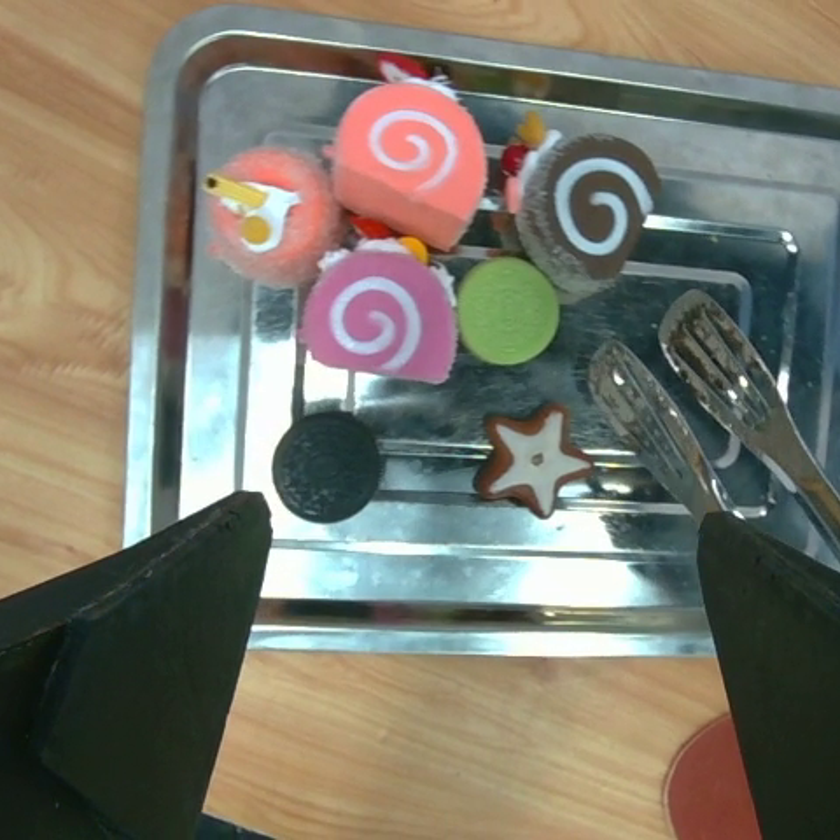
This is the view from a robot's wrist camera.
Judging by the photo, is the black disc at (326, 462) left of the gripper fingertips or right of them?
left
Compared with the green disc at (506, 293), is the black disc at (326, 462) further right or left in the photo?
left
With the steel tray at (795, 223) held fixed, is a leftward move what the gripper needs to line up with it? Return a boolean.
false
In the image, should the black disc at (326, 462) move up or down to reach the green disc at (506, 293)?
up
As seen in the frame, should the steel tray at (795, 223) be carried up or down to reach the black disc at (326, 462)?
down
Can you tell me whether moving the gripper 10 centimetres forward would leave its fingertips short of the steel tray at (795, 223)? Return a boolean.
true
